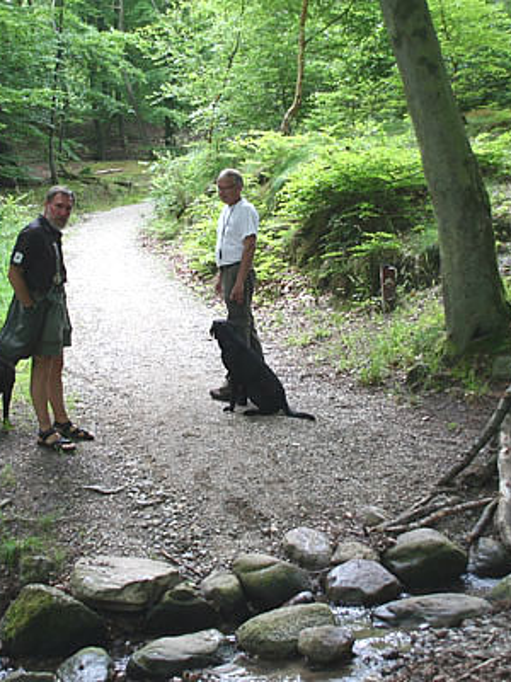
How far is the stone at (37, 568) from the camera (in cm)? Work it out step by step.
Edges: (18, 569), (55, 569)
Real size ~ 24.4 cm
Size in the image = 55 - 18 = 37 px
Focal length ~ 640 px
Depth = focal length * real size / size in the image = 640 * 24.4 / 37 = 422.1 cm
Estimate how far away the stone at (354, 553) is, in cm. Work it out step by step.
Edges: (330, 559), (377, 555)
Real size ~ 31.3 cm
Size in the image = sqrt((377 - 330)**2 + (559 - 555)**2) = 47 px
Depth = focal length * real size / size in the image = 640 * 31.3 / 47 = 426.2 cm
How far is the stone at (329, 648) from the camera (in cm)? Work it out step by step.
Edges: (297, 645), (354, 645)
Real size ~ 30.3 cm
Size in the image = 354 - 297 = 57 px
Depth = focal length * real size / size in the image = 640 * 30.3 / 57 = 340.2 cm
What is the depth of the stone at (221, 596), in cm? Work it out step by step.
Edges: (210, 574), (244, 618)
Real size ~ 33.8 cm
Size in the image = sqrt((244 - 210)**2 + (618 - 574)**2) = 56 px
Depth = focal length * real size / size in the image = 640 * 33.8 / 56 = 386.3 cm
